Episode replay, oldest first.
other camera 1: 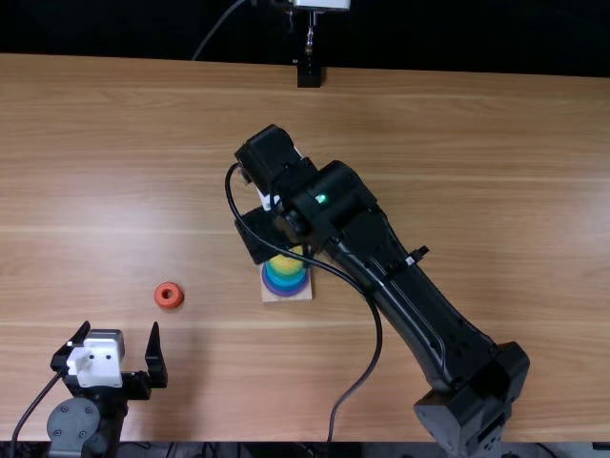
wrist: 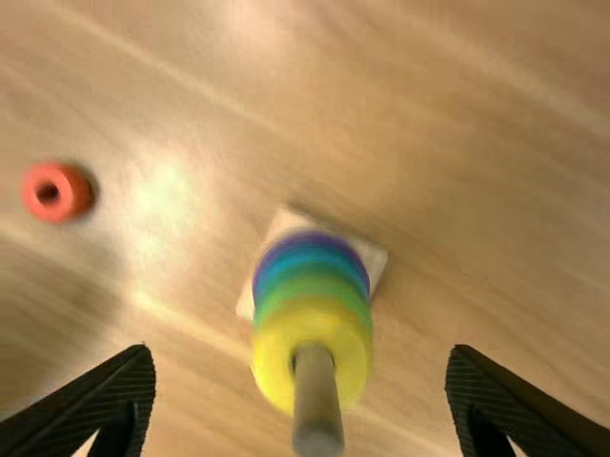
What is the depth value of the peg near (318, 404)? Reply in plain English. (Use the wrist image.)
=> 10.9 centimetres or so.
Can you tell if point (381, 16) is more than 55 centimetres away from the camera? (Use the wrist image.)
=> no
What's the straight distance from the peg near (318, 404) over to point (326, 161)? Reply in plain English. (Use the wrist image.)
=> Around 18.9 centimetres, point to point.
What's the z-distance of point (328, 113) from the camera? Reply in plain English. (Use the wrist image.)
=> The depth is 26.3 centimetres.
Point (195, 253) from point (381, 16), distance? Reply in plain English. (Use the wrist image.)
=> I'd say 21.5 centimetres.
